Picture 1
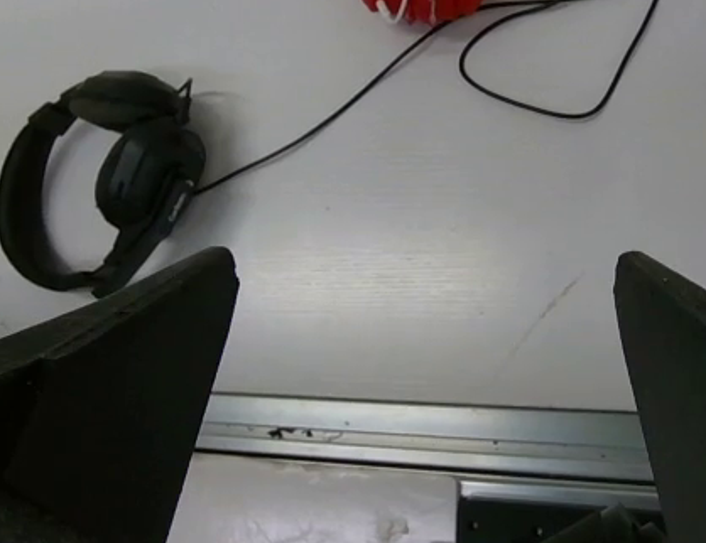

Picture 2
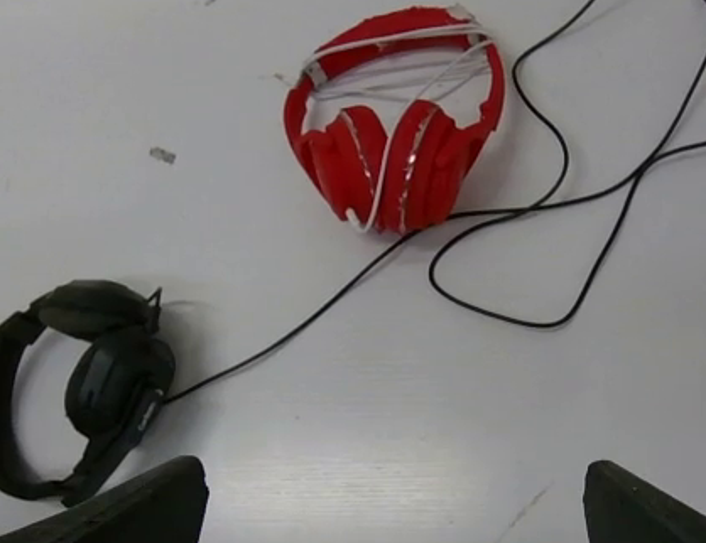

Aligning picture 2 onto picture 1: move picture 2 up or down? up
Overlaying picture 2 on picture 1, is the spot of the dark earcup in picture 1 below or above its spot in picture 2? above
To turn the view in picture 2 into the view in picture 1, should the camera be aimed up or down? down
